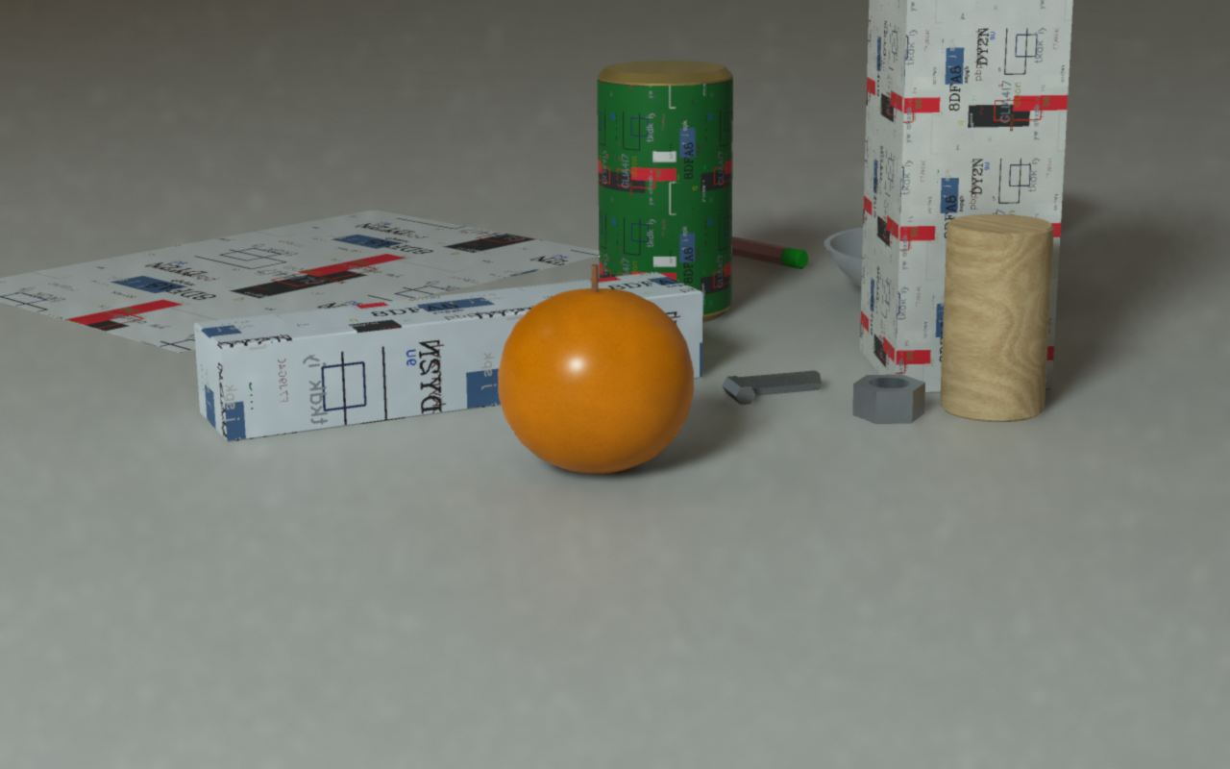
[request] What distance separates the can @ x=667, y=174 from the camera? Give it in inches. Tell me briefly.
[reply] The depth is 36.5 inches.
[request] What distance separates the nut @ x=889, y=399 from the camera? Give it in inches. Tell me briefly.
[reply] The depth is 30.9 inches.
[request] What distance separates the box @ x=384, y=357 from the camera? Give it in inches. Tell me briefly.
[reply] The depth is 31.1 inches.
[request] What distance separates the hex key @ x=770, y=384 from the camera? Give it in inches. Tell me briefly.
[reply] The depth is 32.6 inches.
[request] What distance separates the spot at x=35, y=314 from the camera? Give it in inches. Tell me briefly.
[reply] The depth is 38.7 inches.
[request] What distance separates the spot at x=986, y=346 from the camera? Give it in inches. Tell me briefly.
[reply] The depth is 30.8 inches.
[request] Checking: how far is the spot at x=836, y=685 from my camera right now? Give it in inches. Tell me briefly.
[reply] Roughly 21.5 inches.
